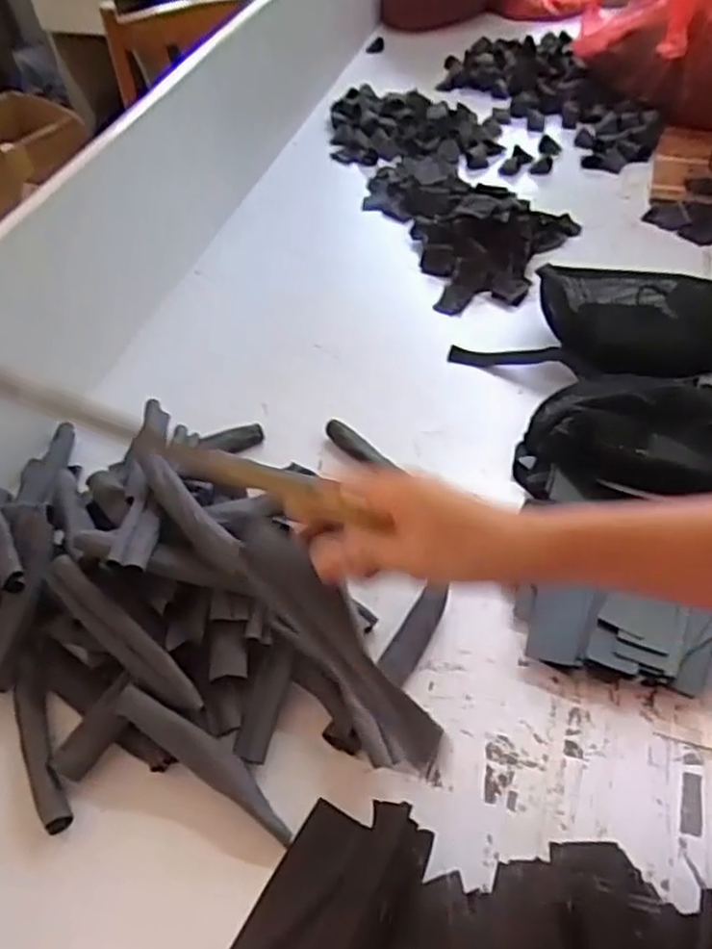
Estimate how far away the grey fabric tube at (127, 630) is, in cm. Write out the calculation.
Opposite edges: (50, 564), (199, 710)
Actual size ≈ 18.5 cm
Size in pixels = sqrt((199 - 50)^2 + (710 - 564)^2) = 209 px
Focal length ≈ 720 px
Depth = focal length * actual size / size in pixels = 720 * 18.5 / 209 = 63.7 cm
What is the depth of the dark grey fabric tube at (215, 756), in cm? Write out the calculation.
Opposite edges: (120, 697), (291, 833)
Actual size ≈ 18.8 cm
Size in pixels = sqrt((291 - 120)^2 + (833 - 697)^2) = 218 px
Depth = focal length * actual size / size in pixels = 720 * 18.8 / 218 = 62.1 cm
